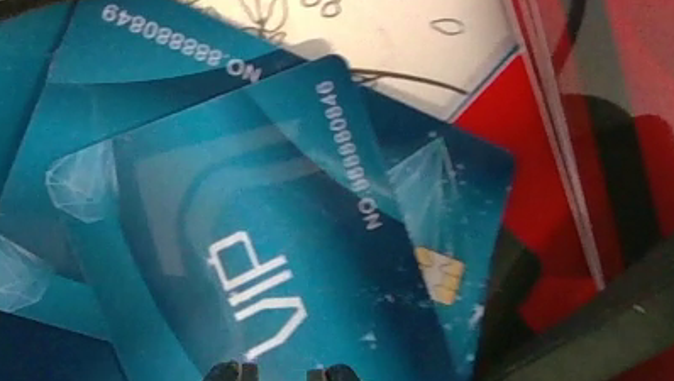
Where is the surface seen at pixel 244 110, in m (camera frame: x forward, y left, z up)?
(0.120, 0.015, 0.013)

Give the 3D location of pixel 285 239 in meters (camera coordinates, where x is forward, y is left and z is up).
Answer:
(0.124, 0.009, -0.008)

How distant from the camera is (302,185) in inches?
4.92

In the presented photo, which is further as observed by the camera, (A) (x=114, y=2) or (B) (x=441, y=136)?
(B) (x=441, y=136)

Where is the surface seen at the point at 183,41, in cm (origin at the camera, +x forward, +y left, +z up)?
(11.6, 2.5, 2.4)

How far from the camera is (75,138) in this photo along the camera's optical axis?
11.0 centimetres

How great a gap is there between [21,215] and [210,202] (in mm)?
29

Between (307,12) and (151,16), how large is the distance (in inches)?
1.13

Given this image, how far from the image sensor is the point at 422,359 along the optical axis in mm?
137

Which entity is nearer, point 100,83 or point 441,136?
point 100,83

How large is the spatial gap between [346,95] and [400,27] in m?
0.019

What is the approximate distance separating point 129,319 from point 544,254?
8.2cm

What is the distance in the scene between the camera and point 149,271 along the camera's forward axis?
115 millimetres

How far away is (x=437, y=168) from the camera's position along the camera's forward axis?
0.137 metres

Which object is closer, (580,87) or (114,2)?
(114,2)

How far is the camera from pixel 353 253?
0.130m

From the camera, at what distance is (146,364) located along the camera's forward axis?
11.7 centimetres

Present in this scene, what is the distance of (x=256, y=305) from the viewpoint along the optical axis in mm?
122

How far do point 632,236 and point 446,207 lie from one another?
4.3 cm

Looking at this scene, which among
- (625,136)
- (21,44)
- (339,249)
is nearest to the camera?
(21,44)

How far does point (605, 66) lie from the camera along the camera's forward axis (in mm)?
148

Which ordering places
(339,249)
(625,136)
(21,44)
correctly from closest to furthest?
1. (21,44)
2. (339,249)
3. (625,136)
